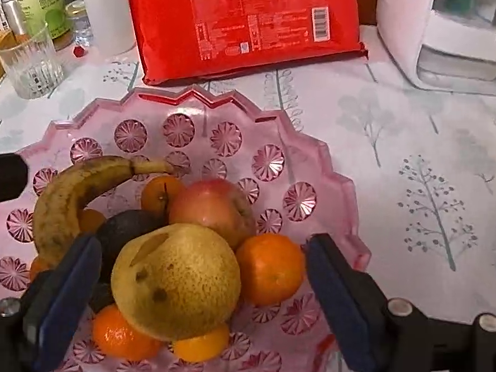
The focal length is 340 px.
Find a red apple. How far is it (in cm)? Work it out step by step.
Location: (219, 204)
Opposite edges: (177, 193), (256, 226)
Span in the image = √((256 − 177)² + (226 − 193)²) = 86 px
Physical span ≈ 5.9 cm
Distance from the camera = focal length × physical span / span in the image = 340 × 5.9 / 86 = 23.3 cm
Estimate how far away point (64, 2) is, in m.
0.487
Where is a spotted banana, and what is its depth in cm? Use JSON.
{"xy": [68, 204], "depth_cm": 21.6}
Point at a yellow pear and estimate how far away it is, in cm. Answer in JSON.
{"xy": [177, 282], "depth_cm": 14.2}
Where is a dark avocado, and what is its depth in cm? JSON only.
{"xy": [127, 226], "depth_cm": 22.3}
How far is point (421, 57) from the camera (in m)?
0.340
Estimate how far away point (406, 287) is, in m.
0.221
